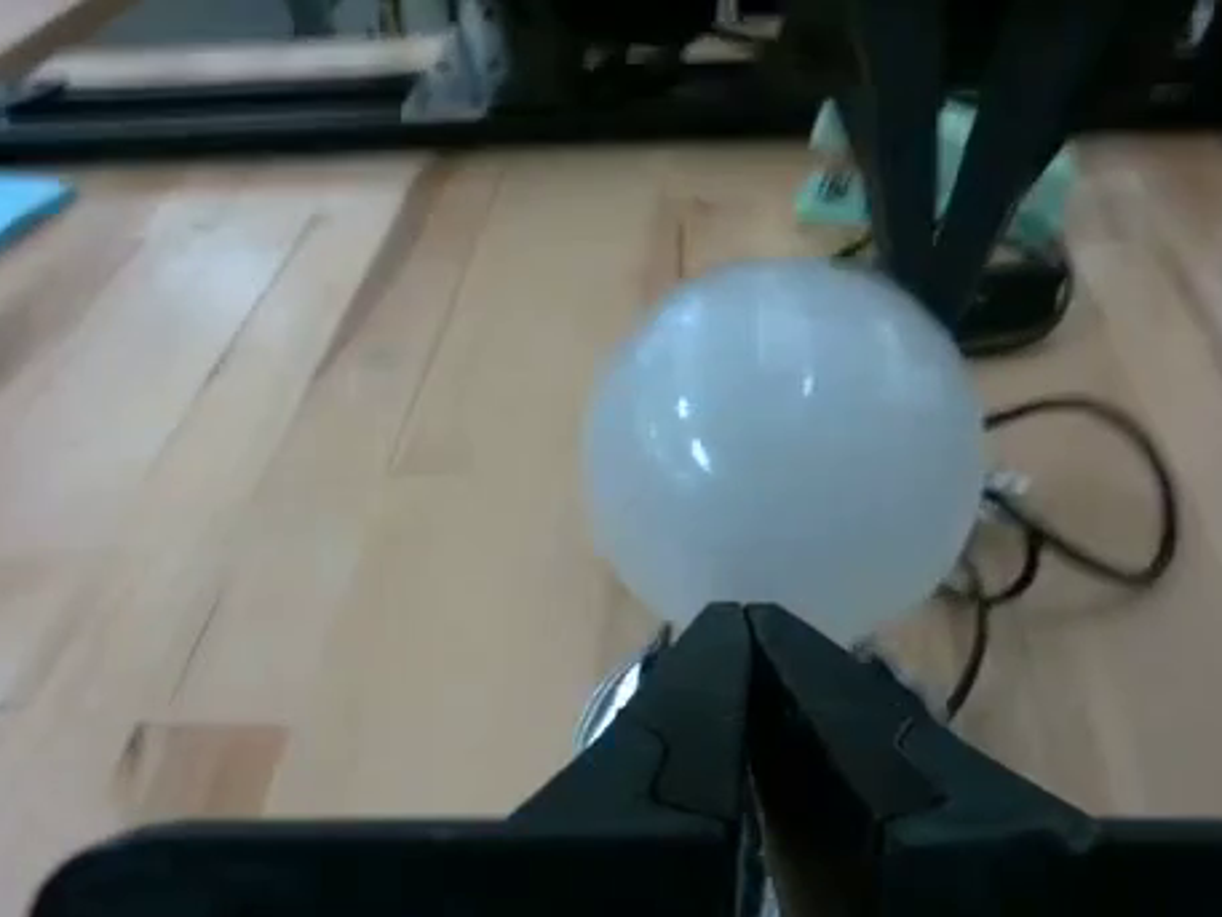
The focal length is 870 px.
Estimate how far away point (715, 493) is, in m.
0.121
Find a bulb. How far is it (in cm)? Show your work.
Position in the image: (784, 418)
Edge pixels: (585, 427), (985, 466)
Size in pixels = sqrt((985 - 585)^2 + (466 - 427)^2) = 402 px
Physical size ≈ 6.1 cm
Depth = focal length * physical size / size in pixels = 870 * 6.1 / 402 = 13.2 cm
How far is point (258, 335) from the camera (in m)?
0.375
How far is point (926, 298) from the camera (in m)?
0.139
